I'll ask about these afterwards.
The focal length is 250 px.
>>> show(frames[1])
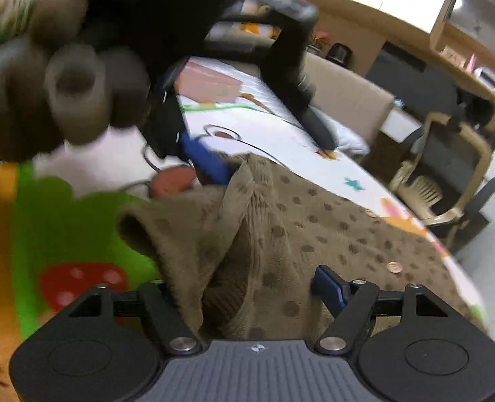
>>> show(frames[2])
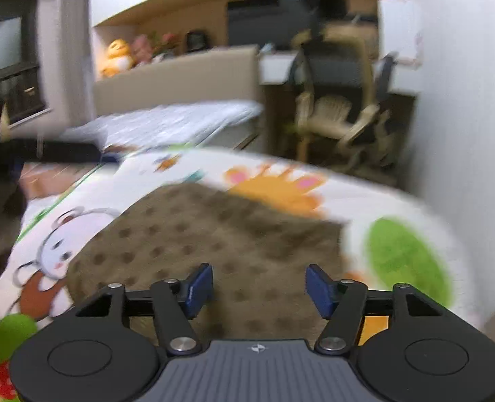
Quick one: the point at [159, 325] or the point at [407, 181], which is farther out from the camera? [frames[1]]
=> The point at [407, 181] is the farther one.
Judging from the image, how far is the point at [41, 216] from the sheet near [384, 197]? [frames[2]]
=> My estimate is 0.640 m.
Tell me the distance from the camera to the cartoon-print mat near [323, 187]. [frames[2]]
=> Close to 0.399 m.
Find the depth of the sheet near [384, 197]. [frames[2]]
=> About 0.368 m from the camera.
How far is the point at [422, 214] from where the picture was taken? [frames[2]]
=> Roughly 0.347 m from the viewpoint.
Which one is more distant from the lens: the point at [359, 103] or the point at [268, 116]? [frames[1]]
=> The point at [359, 103], by depth.
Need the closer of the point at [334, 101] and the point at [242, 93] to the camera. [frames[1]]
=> I'd say the point at [242, 93].
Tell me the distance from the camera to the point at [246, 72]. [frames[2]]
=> Roughly 1.295 m.
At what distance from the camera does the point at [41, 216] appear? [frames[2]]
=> Looks like 0.390 m.
